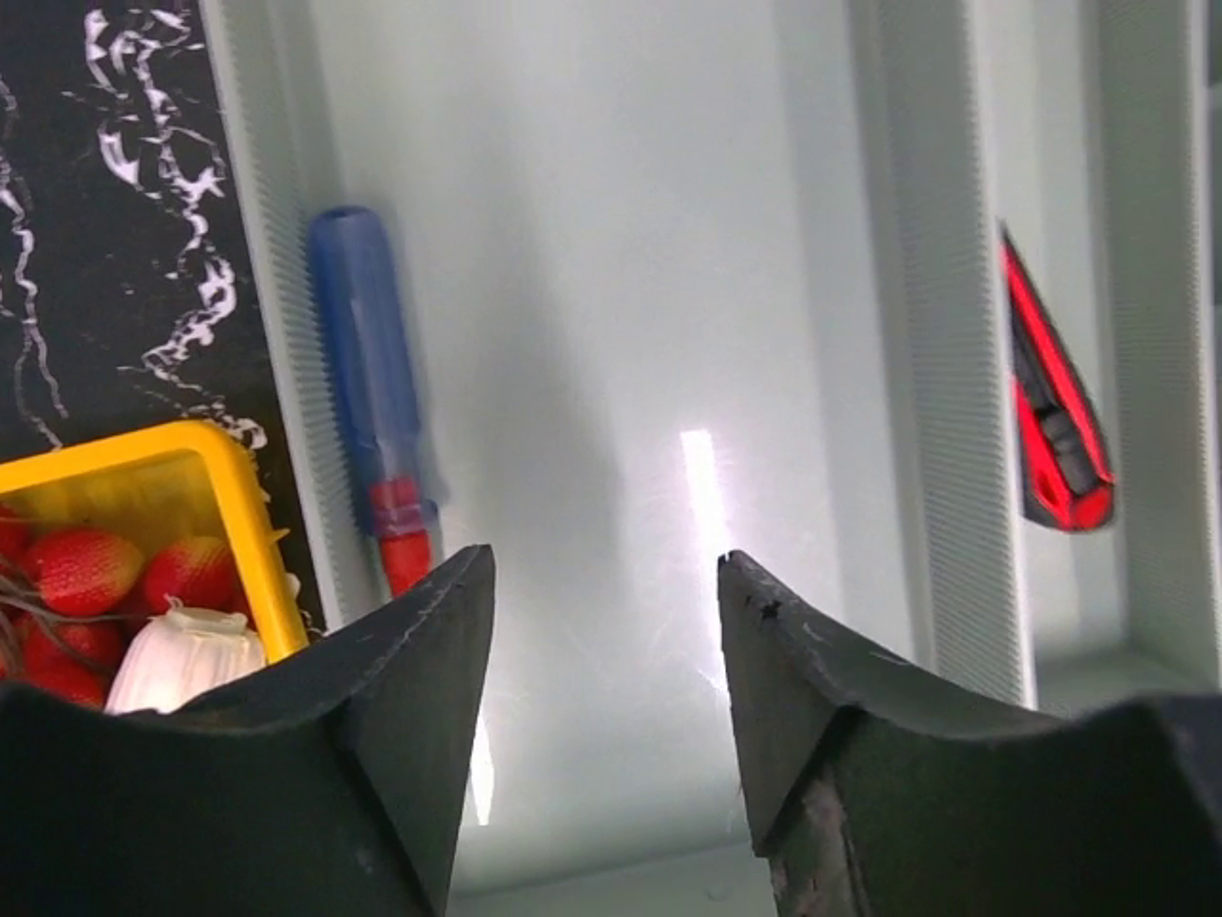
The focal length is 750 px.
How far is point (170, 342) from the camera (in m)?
0.369
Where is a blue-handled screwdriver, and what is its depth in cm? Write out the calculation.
Pixel: (373, 411)
Edges: (336, 407), (415, 393)
Size in pixels = √((415 - 336)² + (407 - 393)²) = 80 px
Actual size ≈ 2.0 cm
Depth = focal length × actual size / size in pixels = 750 × 2.0 / 80 = 18.8 cm
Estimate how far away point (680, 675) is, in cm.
21.7
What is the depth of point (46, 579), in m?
0.312
